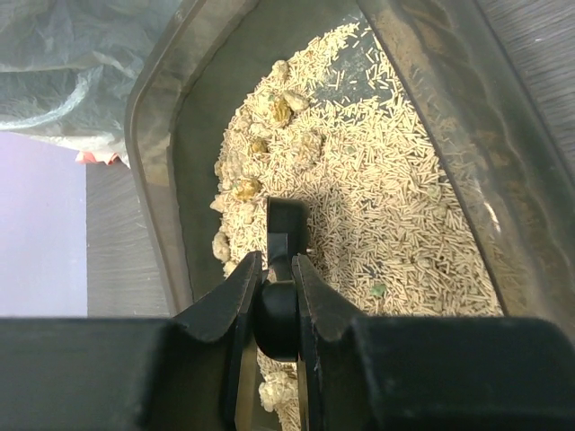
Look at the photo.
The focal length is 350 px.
Estimate, in the real 3D scene, the distance from pixel [194, 191] to pixel [91, 266]. I need it in cm.
Answer: 45 centimetres
What's the range from the camera to pixel [206, 96], in cm?
Answer: 31 centimetres
Work out which of pixel [213, 59] and pixel [91, 266] is closer to the camera.
Answer: pixel [213, 59]
Which is closer to the camera if you compare pixel [453, 42] and pixel [262, 349]?
Answer: pixel [262, 349]
